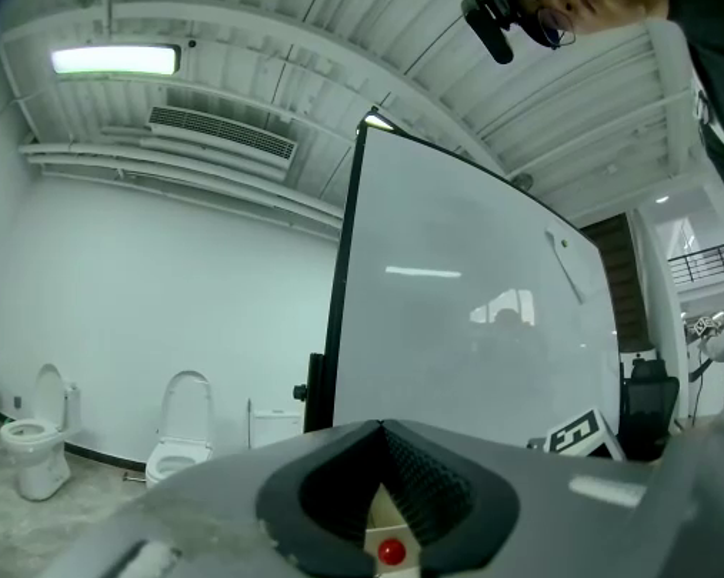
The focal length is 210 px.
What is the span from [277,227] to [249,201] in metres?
0.392

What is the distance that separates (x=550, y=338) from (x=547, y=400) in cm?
15.5

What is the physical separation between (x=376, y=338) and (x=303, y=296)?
1870 mm

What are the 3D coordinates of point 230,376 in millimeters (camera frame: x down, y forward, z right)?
(732, 1614, -1145)

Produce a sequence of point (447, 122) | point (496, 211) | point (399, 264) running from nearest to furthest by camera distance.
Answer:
point (399, 264)
point (496, 211)
point (447, 122)

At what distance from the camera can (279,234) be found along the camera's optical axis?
2.116 m

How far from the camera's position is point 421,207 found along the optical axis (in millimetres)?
430

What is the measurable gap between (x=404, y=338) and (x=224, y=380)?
189.7 centimetres

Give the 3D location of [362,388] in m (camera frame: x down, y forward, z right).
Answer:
(0.145, 0.292, -0.001)

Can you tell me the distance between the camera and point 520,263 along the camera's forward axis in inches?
18.48

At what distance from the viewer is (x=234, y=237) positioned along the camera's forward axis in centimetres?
190.5

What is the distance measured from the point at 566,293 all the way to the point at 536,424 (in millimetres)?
405

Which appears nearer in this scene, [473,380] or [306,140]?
[473,380]

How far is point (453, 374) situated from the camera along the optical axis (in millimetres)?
334

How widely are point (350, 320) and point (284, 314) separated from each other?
5.934ft

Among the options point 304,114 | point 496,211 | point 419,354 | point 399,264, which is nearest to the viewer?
point 419,354

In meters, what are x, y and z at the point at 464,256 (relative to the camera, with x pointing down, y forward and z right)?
(-0.071, 0.419, 0.212)

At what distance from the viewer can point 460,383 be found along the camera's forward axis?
333 millimetres

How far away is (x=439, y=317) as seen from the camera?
36.0 centimetres

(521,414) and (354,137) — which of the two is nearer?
(521,414)

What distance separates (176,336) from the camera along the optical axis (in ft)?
4.845

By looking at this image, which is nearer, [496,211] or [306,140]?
[496,211]

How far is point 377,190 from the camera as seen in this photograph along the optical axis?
0.414m
